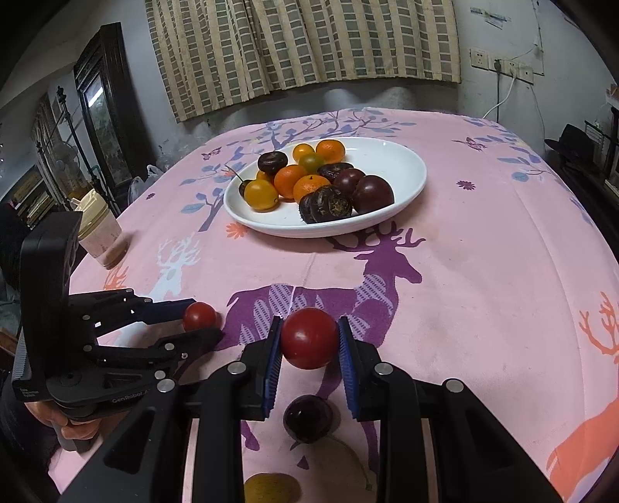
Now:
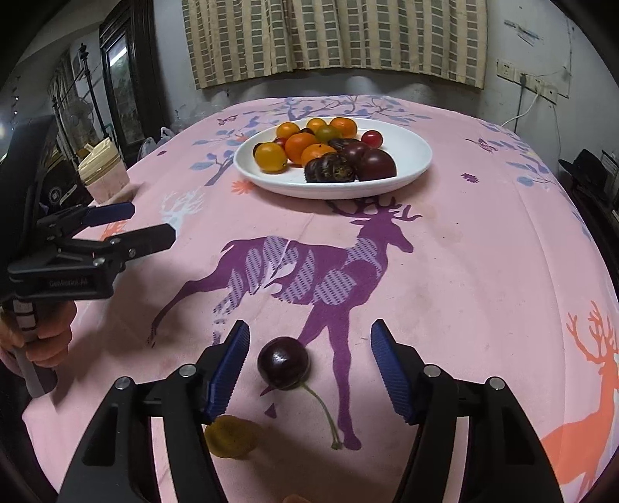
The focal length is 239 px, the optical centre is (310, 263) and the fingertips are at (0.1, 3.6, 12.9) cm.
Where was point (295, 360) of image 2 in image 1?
[319, 414]
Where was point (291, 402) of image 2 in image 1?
[322, 453]
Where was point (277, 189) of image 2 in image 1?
[274, 232]
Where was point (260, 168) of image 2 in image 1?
[251, 208]
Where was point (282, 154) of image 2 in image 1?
[272, 190]
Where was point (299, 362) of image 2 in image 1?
[323, 416]
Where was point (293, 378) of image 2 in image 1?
[320, 434]
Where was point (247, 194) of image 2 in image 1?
[242, 238]
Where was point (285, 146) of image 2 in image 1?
[274, 181]
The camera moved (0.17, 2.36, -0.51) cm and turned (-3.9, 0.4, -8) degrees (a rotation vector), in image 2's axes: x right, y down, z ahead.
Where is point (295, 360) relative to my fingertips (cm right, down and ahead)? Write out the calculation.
Match in image 1: (319, 414)
Lens distortion: too large to triangulate
Depth by eye ~ 11.8 cm
Right of the camera ~ -0.8 cm
Down from the camera ~ 5.1 cm
Offset = (right, down, depth) - fingertips = (-0.8, 5.1, 11.8) - (0.1, 3.6, 12.9) = (-0.9, 1.5, -1.1) cm
Would the fingertips close on that exact spot? maybe
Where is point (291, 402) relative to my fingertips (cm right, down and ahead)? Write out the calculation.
Match in image 1: (322, 453)
Lens distortion: too large to triangulate
Depth by eye ~ 11.9 cm
Right of the camera ~ -1.1 cm
Down from the camera ~ 7.9 cm
Offset = (right, down, depth) - fingertips = (-1.1, 7.9, 11.9) - (0.1, 3.6, 12.9) = (-1.2, 4.3, -1.0) cm
Would the fingertips close on that exact spot? no
